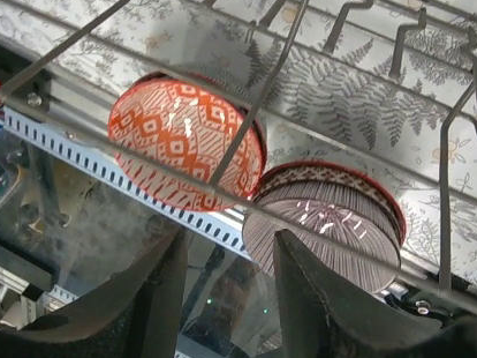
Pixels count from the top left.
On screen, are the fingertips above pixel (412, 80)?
No.
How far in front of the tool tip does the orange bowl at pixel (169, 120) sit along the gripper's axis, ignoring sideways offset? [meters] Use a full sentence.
Counting only the direction the gripper points, the orange bowl at pixel (169, 120) is ahead of the jaw tips by 0.175 meters.
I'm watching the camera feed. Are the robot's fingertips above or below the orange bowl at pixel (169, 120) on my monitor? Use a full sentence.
In the frame, the robot's fingertips are below the orange bowl at pixel (169, 120).
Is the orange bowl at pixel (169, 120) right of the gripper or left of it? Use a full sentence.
To center on the orange bowl at pixel (169, 120), the arm must translate left.
